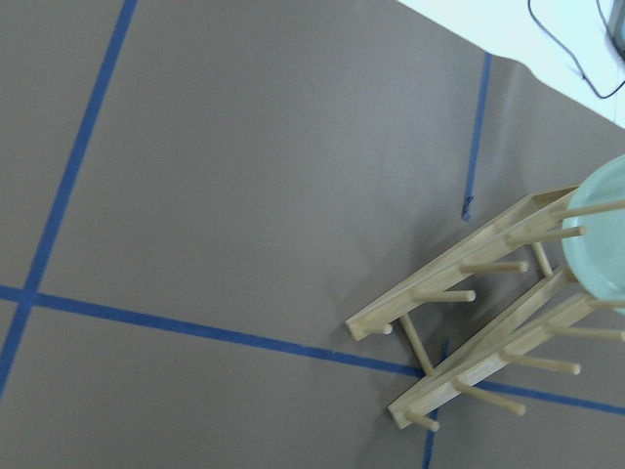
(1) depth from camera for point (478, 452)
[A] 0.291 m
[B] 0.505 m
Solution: [B]
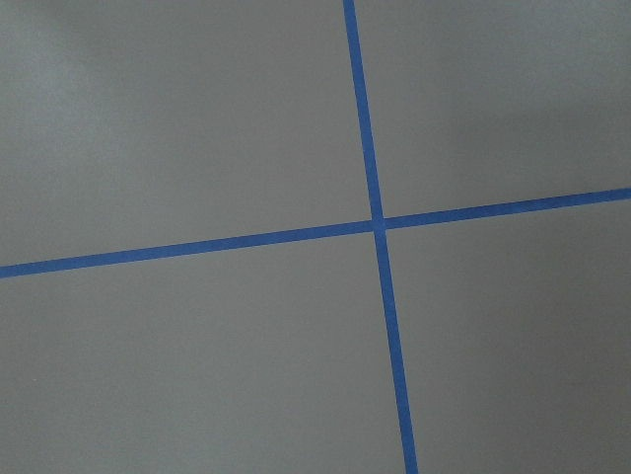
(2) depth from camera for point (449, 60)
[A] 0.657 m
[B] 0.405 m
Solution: [B]
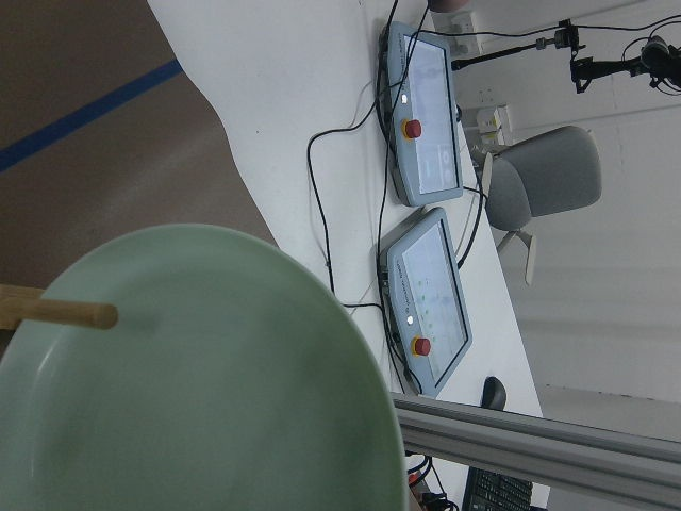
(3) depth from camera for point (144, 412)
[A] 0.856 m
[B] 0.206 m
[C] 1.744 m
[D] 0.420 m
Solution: [B]
